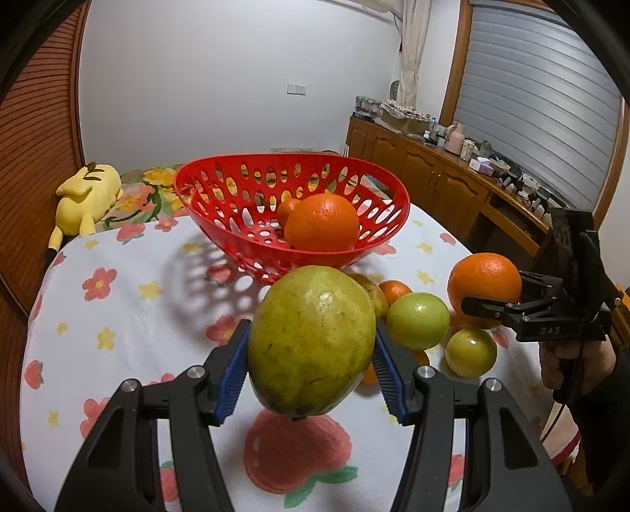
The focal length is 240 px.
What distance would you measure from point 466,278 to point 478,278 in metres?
0.013

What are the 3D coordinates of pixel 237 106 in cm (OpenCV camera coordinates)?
(-61.1, -125.1, 159.7)

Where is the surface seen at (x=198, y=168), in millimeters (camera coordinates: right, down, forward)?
(-131, -107, 242)

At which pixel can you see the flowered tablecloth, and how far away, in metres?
(130,315), 0.185 metres

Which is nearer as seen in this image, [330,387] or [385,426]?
[330,387]

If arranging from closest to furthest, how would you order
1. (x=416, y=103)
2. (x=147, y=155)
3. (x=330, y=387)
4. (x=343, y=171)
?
(x=330, y=387) → (x=343, y=171) → (x=147, y=155) → (x=416, y=103)

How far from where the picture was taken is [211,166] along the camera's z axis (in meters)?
0.263

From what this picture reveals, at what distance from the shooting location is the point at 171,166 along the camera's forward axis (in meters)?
1.096

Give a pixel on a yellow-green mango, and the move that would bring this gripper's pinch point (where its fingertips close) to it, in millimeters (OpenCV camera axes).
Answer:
(311, 343), offset (0, -5, -47)

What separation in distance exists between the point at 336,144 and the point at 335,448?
2.443 metres

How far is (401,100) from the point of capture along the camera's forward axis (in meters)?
1.666

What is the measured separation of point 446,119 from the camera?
1.504m

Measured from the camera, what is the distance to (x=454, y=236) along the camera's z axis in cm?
133.3

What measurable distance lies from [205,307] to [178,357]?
0.059 m

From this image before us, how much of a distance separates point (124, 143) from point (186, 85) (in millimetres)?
682

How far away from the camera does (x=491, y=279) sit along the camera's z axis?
18.8 cm

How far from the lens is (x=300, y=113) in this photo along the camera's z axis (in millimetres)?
1852

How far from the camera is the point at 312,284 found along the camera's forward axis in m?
0.097

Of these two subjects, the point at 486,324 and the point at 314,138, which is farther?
the point at 314,138

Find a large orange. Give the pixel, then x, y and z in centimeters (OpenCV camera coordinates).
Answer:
[322, 223], at (0.9, -3.8, 23.8)
